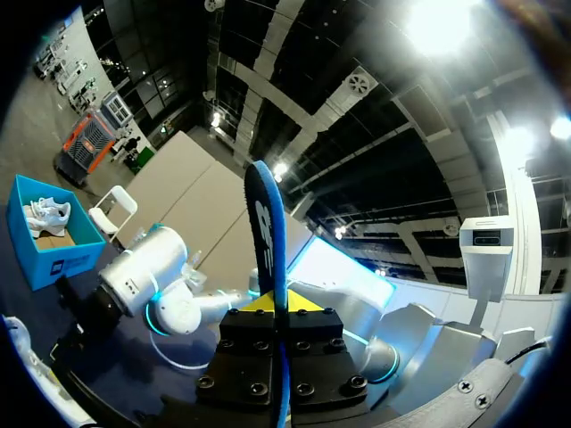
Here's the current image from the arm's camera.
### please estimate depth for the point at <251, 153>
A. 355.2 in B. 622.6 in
A

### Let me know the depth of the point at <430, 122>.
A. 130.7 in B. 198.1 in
A

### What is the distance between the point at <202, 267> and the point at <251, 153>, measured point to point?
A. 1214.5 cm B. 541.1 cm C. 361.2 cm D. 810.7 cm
D

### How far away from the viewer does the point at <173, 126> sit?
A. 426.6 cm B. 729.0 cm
B

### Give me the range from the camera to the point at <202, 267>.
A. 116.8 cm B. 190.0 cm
B

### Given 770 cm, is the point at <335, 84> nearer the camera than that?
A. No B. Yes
B

